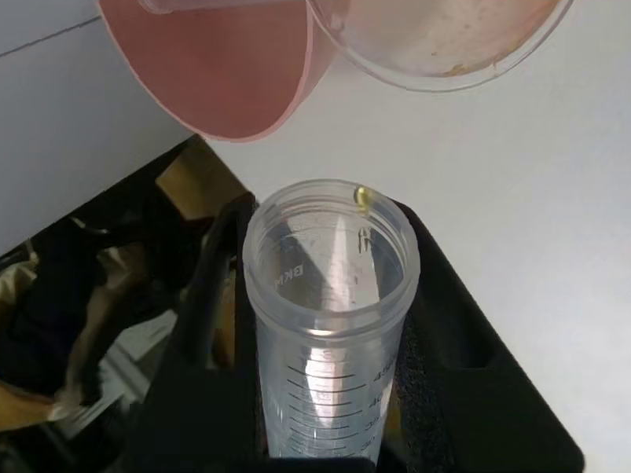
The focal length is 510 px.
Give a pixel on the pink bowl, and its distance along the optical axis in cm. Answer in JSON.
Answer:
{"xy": [218, 69], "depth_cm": 29.7}

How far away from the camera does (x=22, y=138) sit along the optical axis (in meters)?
0.47

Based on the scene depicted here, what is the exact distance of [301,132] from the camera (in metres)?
0.35

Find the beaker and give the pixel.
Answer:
[445,23]

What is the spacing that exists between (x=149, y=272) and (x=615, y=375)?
97.7cm

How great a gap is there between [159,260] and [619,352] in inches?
39.15

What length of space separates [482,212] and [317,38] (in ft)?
0.49

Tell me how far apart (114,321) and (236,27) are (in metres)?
0.91

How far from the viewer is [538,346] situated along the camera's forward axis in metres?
0.33

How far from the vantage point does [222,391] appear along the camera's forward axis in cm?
7.4

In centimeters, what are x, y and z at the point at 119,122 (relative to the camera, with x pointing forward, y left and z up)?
(61.9, 24.7, 14.3)

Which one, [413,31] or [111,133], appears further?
[111,133]

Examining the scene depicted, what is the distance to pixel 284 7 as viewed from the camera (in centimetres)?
28.4

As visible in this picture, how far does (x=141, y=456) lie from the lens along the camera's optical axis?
0.06 meters

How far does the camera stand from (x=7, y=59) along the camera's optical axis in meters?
0.37

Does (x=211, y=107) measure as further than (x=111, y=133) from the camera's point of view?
No

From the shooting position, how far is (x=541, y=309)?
0.31m

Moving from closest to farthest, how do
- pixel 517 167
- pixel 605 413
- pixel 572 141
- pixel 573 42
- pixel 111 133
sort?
pixel 573 42, pixel 572 141, pixel 517 167, pixel 605 413, pixel 111 133

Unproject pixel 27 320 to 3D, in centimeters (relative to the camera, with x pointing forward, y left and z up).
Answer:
(94.2, 55.9, -16.3)
